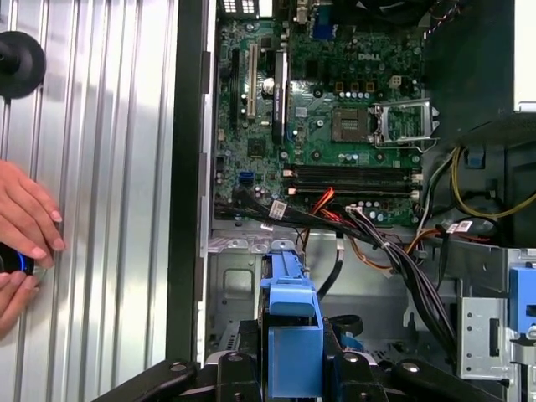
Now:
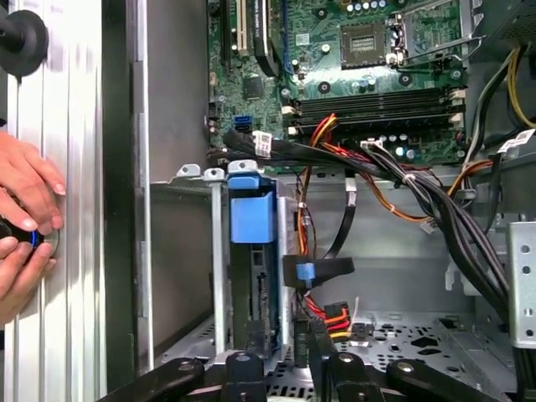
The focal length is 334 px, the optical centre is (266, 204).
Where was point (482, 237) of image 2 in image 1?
[435, 295]
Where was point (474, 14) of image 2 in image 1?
[433, 120]
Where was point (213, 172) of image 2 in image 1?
[258, 247]
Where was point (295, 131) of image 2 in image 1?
[293, 192]
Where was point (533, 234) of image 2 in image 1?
[475, 307]
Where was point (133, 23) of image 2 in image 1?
[200, 121]
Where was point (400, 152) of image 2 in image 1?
[373, 216]
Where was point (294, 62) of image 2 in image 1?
[295, 132]
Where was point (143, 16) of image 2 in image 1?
[208, 115]
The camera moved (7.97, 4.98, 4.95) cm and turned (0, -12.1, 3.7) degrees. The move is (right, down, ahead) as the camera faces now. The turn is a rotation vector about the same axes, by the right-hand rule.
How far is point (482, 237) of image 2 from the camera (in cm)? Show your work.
In image 1: (435, 295)
Lens distortion: small
With the camera's turn undone = (435, 295) rotated by (0, 12.1, -3.7) degrees = (543, 293)
Shift in x = 543 - 482 = 61 px
Pixels from centre = 543 - 266 = 277 px
Depth = (focal length * move right - pixels from centre * move ahead) / shift = (334 * 7.97 - 277 * 4.95) / 61 = (2661.98 - 1371.15) / 61 = 1290.83 / 61 = 21.2 cm
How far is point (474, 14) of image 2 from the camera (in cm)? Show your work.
In image 1: (433, 120)
Lens distortion: small
With the camera's turn undone = (433, 120) rotated by (0, 12.1, -3.7) degrees = (526, 93)
Shift in y = 93 - 14 = 79 px
Pixels from centre = 93 - 204 = -111 px
Depth = (focal length * move down - pixels from centre * move ahead) / shift = (334 * 4.98 - (-111) * 4.95) / 79 = (1663.32 - (-549.45)) / 79 = 2212.77 / 79 = 28.0 cm
